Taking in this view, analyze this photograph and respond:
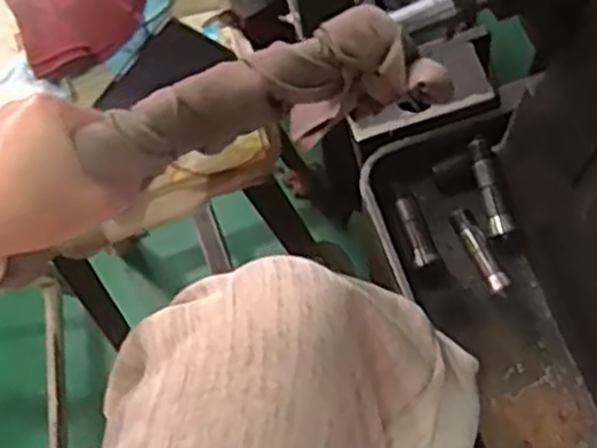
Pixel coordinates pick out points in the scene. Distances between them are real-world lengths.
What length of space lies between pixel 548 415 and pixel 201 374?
0.304 metres

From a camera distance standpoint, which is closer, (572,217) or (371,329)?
(371,329)

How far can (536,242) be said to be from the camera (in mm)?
572

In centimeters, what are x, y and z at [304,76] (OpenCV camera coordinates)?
(0.4, -7.3, 40.9)

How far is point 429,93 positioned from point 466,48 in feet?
0.864

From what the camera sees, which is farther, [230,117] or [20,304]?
[20,304]

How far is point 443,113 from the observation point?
0.612 meters

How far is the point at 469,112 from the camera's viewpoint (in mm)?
613

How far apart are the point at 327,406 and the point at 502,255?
0.975ft

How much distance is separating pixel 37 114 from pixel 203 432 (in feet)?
0.592

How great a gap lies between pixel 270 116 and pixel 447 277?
0.229 m

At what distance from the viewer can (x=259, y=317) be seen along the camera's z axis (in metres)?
0.352

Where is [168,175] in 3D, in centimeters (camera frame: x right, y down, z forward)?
(-9.8, -3.6, 64.6)

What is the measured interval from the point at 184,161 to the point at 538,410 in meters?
0.329

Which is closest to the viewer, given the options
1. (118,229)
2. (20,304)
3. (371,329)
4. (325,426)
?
(325,426)

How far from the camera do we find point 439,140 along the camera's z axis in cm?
60.6

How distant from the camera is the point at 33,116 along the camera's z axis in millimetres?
415

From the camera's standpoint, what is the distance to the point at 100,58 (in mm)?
678

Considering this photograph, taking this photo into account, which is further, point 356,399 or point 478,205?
point 478,205

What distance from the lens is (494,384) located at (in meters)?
0.558

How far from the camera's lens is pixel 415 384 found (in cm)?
40.2

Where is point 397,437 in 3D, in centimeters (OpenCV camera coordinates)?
(5.0, 11.0, 40.1)

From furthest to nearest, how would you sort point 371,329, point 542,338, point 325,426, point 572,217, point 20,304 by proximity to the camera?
point 20,304
point 542,338
point 572,217
point 371,329
point 325,426
